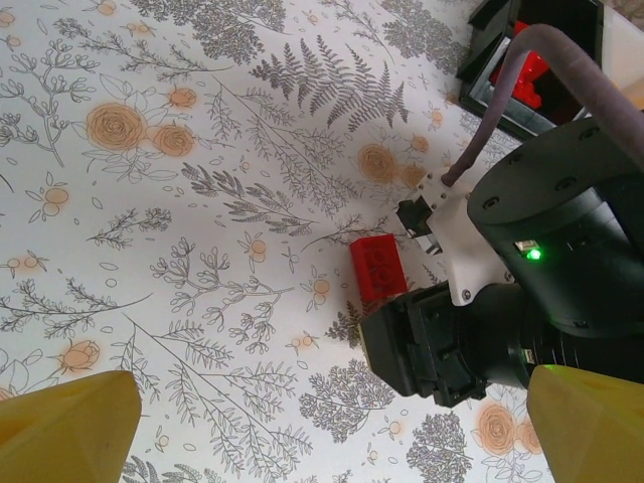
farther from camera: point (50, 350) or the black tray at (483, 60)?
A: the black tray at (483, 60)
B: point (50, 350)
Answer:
A
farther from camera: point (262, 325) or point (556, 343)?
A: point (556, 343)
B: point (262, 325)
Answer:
B
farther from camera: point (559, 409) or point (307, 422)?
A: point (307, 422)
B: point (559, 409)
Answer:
A
